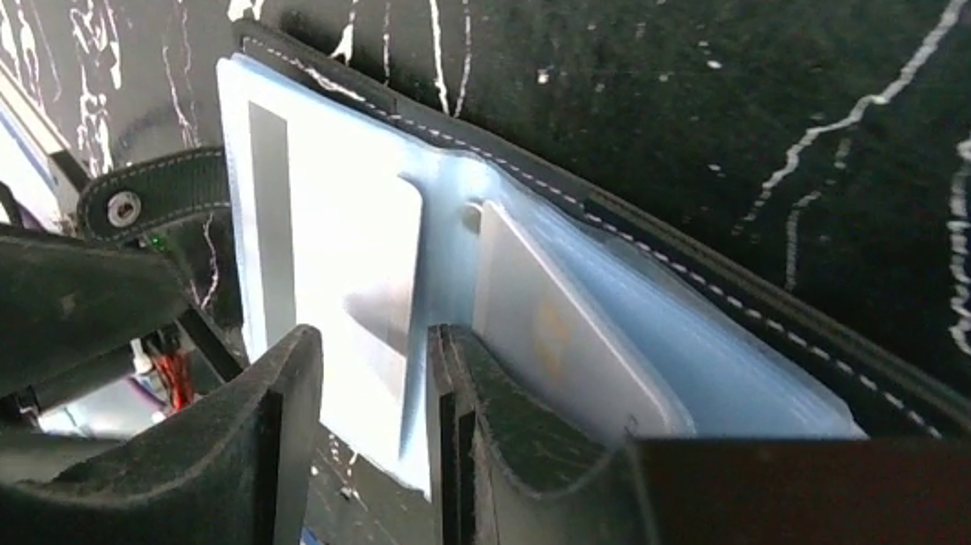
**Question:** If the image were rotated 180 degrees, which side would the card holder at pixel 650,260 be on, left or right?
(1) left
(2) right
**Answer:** (1)

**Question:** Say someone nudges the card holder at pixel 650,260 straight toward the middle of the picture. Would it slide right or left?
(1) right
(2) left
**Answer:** (2)

